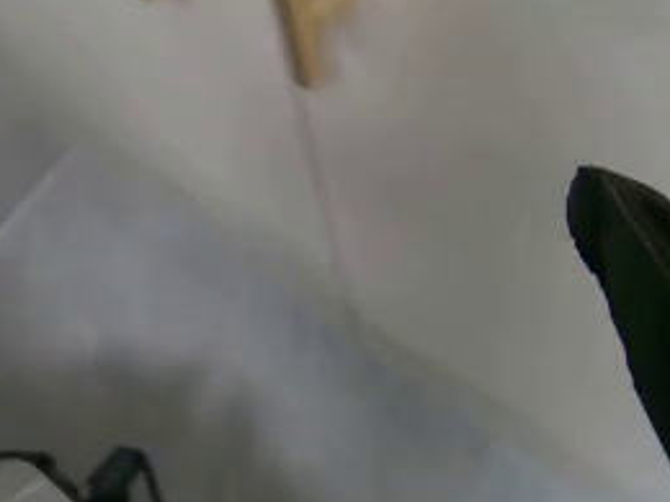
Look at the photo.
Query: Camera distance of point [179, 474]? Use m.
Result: 0.813 m
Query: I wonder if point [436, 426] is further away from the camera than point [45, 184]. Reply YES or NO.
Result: NO
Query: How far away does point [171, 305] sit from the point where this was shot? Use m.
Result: 0.865 m
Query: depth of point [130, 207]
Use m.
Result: 0.906 m
